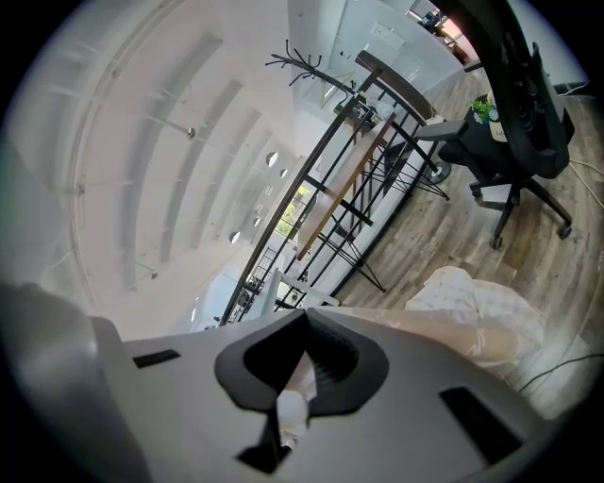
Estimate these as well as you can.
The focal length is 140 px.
Query: Between point x=409, y=221 and point x=382, y=306, which is at greater depth?
Result: point x=409, y=221
Query: Looking at this photo, what's the depth of point x=419, y=194?
Result: about 109.7 cm
Query: Does point x=394, y=244 lie beyond 200 cm of the camera?
Result: no
Query: Determine the distance from point x=388, y=306 to point x=409, y=221.
Result: about 75.2 cm
Query: what depth is point x=388, y=306 at
Result: about 89.7 cm
Query: how far is point x=419, y=194 from point x=366, y=305 in real life
Result: about 112.4 cm
Query: Which is nearer to us in this shot, point x=328, y=266 or point x=366, y=305?
Result: point x=366, y=305
Query: Distance from point x=328, y=266 to point x=382, y=306?
Result: about 84.0 cm
